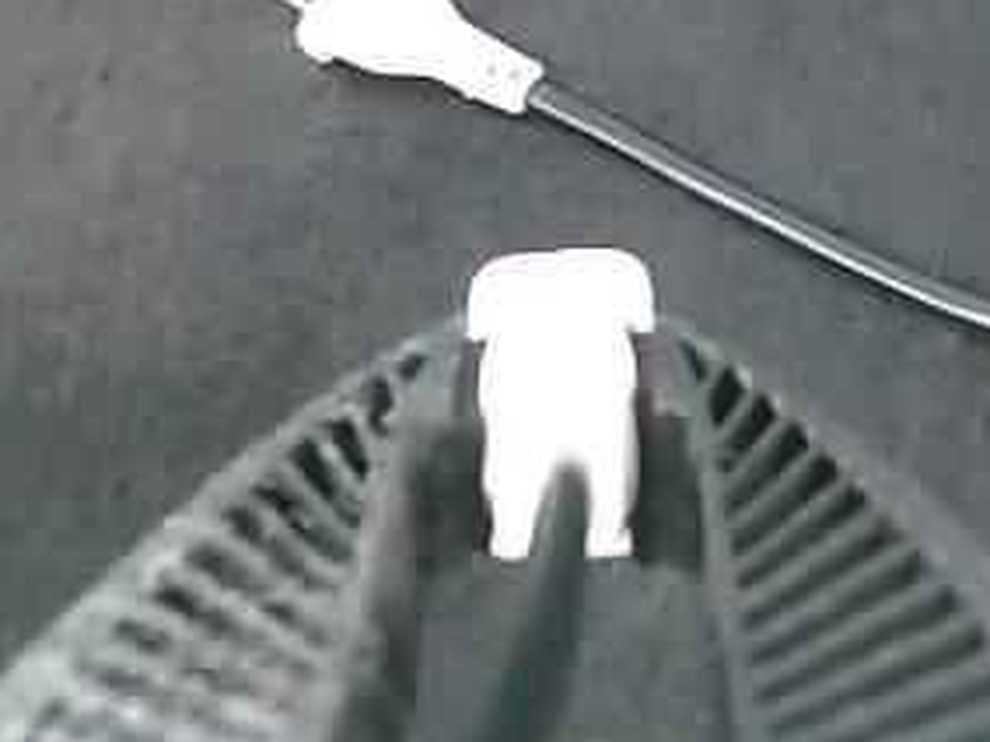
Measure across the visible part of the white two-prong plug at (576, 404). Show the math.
Actual size ≈ 1.2 cm
Edge pixels: (477, 404), (634, 404)
Size in the image = 634 - 477 = 157 px
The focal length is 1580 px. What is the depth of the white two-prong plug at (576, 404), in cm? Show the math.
Depth = focal length · actual size / size in the image = 1580 · 1.2 / 157 = 12.1 cm
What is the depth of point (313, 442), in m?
0.111
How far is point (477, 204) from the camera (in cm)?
25.6
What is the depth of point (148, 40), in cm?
27.8
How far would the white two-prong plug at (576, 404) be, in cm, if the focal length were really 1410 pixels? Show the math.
Depth = focal length · actual size / size in the image = 1410 · 1.2 / 157 = 10.8 cm
